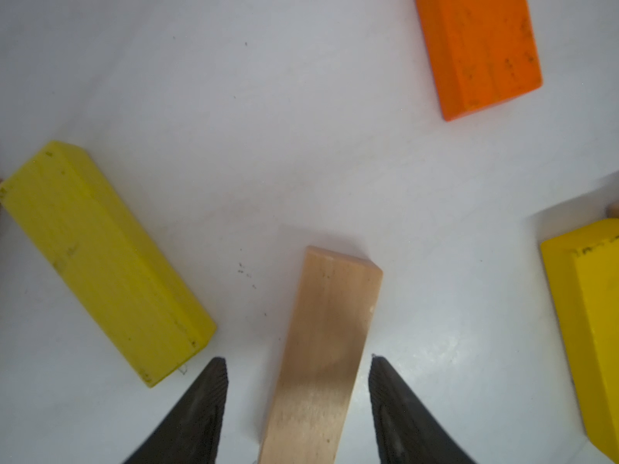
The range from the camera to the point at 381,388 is 9 cm.
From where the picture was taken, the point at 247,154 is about 10 cm away.
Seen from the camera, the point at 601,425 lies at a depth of 11 cm.
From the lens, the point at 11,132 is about 10 cm away.
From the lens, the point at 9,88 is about 10 cm away.
